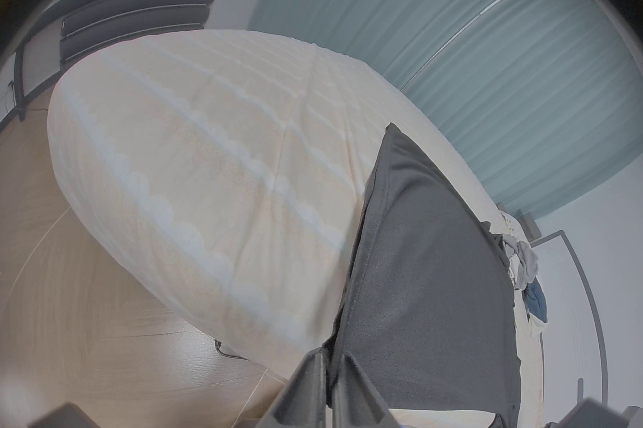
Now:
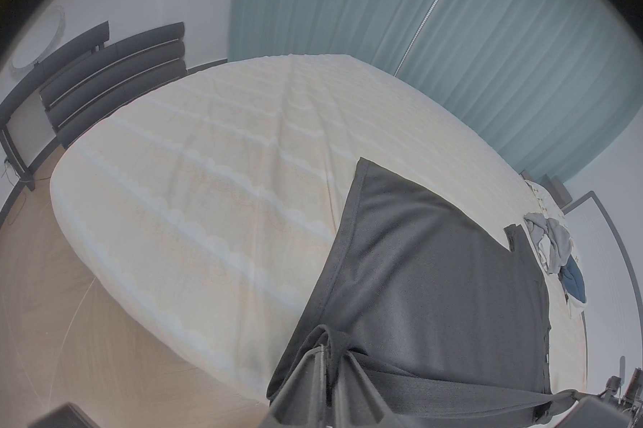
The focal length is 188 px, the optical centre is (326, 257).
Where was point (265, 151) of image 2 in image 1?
[293, 99]
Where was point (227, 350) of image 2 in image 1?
[226, 253]
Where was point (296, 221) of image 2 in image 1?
[318, 156]
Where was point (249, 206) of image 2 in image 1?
[275, 131]
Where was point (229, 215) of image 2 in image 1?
[255, 131]
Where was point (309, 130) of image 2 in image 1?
[331, 100]
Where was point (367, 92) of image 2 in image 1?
[378, 93]
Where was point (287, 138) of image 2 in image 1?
[312, 98]
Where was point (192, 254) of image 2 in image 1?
[208, 149]
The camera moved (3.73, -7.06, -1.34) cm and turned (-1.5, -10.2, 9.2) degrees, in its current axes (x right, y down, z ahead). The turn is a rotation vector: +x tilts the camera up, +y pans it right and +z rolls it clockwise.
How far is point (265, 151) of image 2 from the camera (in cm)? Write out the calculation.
In image 1: (293, 99)
Lens distortion: too large to triangulate
Depth ≈ 21.8 cm
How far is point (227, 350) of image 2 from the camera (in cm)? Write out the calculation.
In image 1: (226, 253)
Lens distortion: too large to triangulate
Depth ≈ 12.9 cm
